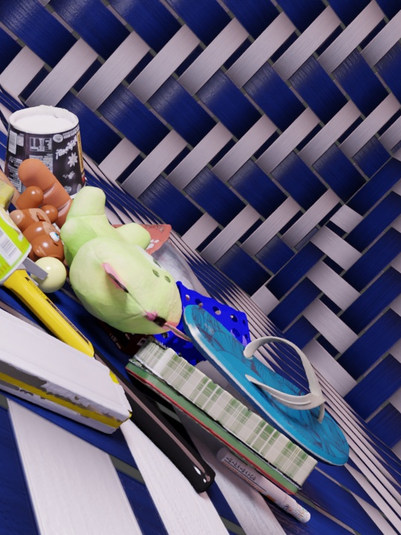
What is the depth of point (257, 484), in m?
0.767
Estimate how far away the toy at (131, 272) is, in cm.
77.5
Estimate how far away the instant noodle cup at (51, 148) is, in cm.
104.5
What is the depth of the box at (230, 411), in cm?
72.9
